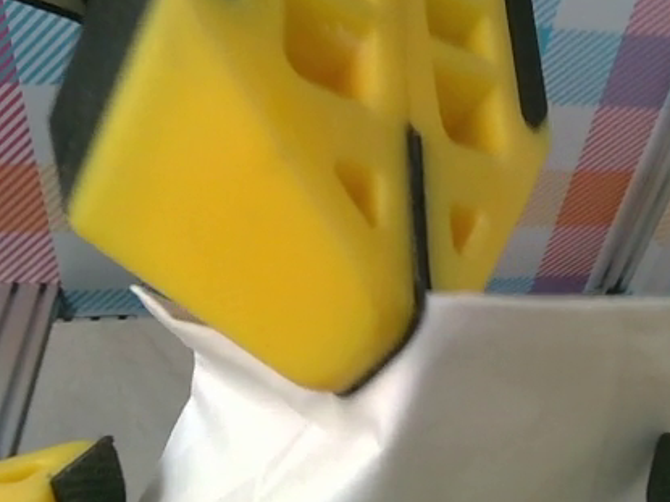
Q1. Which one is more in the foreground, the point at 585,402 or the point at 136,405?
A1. point at 585,402

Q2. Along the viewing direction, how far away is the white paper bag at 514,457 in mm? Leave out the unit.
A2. 76

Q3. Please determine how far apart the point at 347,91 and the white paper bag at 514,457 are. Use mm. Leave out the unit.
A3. 47

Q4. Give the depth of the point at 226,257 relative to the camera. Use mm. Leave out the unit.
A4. 63

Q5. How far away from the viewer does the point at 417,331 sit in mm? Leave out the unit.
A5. 60

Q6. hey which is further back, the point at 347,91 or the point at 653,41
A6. point at 653,41

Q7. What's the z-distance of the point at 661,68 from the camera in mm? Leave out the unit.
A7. 697

